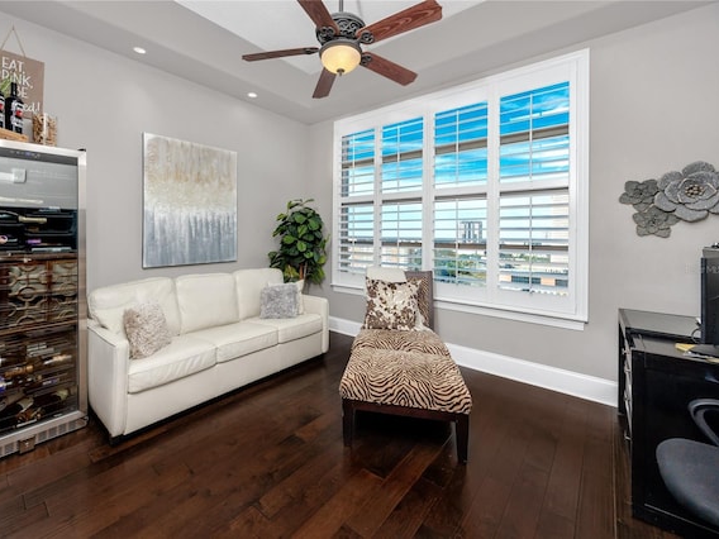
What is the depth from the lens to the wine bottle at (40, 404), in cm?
238.5
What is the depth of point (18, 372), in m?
2.270
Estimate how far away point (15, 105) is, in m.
2.297
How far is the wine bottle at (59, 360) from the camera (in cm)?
243.6
